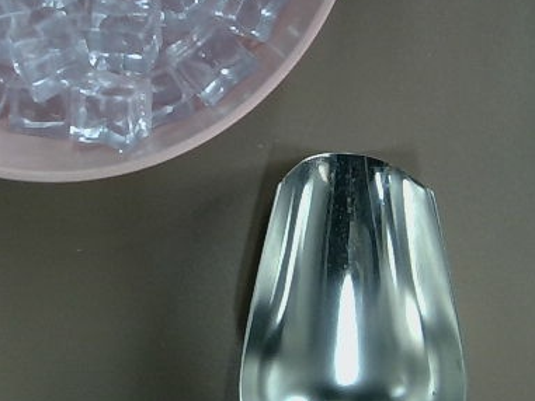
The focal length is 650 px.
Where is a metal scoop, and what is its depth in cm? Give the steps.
Pixel: (354, 368)
Edges: (249, 314), (455, 314)
Apparent size = 455 − 249 = 206 px
Physical size ≈ 9.3 cm
Depth = focal length × physical size / apparent size = 650 × 9.3 / 206 = 29.3 cm
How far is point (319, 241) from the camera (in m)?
0.293
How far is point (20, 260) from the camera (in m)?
0.312
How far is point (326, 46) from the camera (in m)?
0.304
